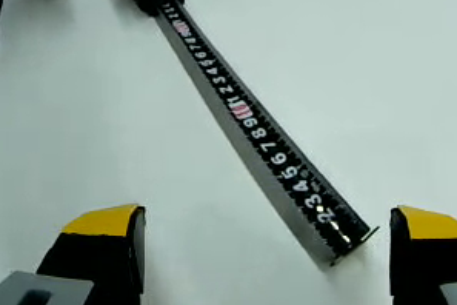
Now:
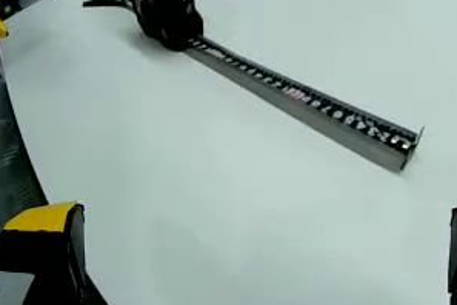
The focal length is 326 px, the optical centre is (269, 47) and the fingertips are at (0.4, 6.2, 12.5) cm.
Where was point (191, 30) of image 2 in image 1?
out of view
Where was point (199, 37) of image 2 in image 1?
[175, 3]
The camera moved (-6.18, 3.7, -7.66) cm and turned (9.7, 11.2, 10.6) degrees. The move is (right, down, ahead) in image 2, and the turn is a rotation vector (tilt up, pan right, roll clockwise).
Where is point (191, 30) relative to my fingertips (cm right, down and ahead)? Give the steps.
In image 1: out of view, so can't triangulate
Depth ≈ 32.8 cm
Right of the camera ≈ -8.0 cm
Down from the camera ≈ -1.8 cm
From the fingertips = (right, down, depth) − fingertips = (-8.0, -1.8, 32.8) − (0.4, 6.2, 12.5) = (-8.4, -8.0, 20.3) cm
Between the fingers? no
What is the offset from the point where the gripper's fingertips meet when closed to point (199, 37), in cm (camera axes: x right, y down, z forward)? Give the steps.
In image 1: (175, 3)
Lens distortion: small
Without the rotation = (175, 3) rotated by (-9.7, -11.2, -10.6) degrees = (100, 83)
Parallax in x = 100 − 199 = -99 px
Pixels from centre = 100 − 269 = -169 px
Depth = (focal length × move right − pixels from centre × move ahead) ÷ parallax = (326 × (-6.18) − (-169) × (-7.66)) ÷ (-99) = (-2014.68 − 1294.54) ÷ (-99) = -3309.22 ÷ (-99) = 33.4 cm
Right of the camera ≈ -7.3 cm
Down from the camera ≈ -1.0 cm
From the fingertips = (right, down, depth) − fingertips = (-7.3, -1.0, 33.4) − (0.4, 6.2, 12.5) = (-7.7, -7.2, 20.9) cm
Between the fingers? no
